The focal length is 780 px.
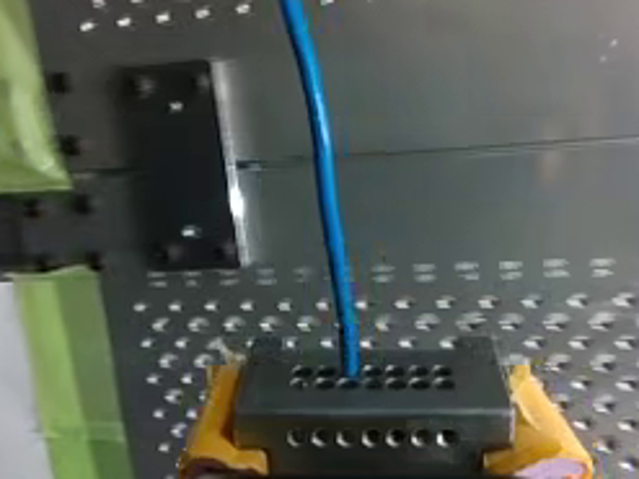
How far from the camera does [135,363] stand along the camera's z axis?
0.420m

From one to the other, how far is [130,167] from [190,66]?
6.1 cm

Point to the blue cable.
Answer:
(322, 146)

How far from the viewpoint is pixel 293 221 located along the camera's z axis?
1.239ft

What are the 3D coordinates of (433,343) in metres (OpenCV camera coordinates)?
(0.055, 0.050, 0.371)

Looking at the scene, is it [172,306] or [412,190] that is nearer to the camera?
[412,190]

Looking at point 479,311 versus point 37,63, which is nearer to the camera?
point 479,311

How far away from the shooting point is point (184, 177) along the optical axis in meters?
0.385

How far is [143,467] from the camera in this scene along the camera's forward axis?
434mm

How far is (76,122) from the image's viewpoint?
1.306 feet

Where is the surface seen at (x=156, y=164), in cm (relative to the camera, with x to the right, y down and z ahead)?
(-7.9, -3.6, 38.8)

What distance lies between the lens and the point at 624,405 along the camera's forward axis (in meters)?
0.351

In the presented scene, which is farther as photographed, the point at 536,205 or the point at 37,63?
the point at 37,63

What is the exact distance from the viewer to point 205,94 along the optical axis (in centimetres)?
37.1

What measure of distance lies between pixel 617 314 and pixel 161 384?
23.5cm

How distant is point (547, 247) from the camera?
0.347 meters

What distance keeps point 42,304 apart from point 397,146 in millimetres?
212

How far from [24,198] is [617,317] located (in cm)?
30.1
